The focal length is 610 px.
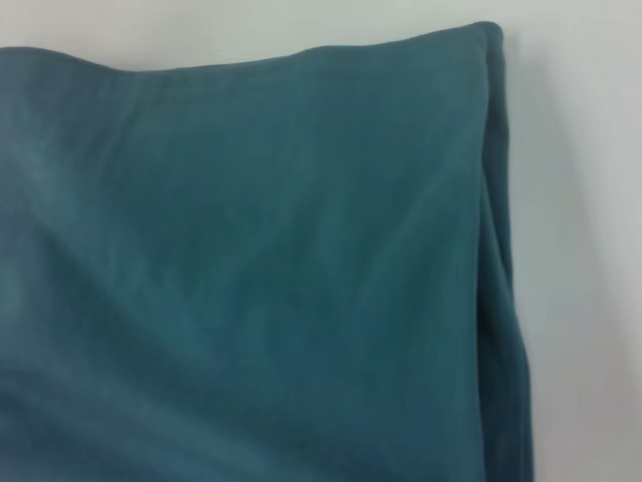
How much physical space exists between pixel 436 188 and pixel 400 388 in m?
0.088

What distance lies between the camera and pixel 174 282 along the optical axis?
287mm

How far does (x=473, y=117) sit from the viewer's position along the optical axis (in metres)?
0.274

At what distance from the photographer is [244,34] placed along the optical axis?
0.333 m

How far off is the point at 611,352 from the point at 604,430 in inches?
1.15

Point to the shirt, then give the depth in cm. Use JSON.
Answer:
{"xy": [251, 272], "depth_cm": 27.9}

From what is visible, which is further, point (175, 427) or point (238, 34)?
point (238, 34)

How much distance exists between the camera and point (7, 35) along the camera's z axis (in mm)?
384

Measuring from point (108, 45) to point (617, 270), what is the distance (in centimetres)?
29.7

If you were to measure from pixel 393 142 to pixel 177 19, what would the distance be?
15.6 cm

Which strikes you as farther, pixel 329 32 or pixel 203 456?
pixel 329 32

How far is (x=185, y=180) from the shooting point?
0.311 metres

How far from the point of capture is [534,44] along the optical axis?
0.933 feet

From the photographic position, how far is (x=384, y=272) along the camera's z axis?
0.262 metres

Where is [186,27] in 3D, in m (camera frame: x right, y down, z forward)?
(-0.080, -0.122, 0.346)

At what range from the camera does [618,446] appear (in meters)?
0.228

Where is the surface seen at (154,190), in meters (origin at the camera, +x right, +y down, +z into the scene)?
(-0.089, -0.027, 0.313)
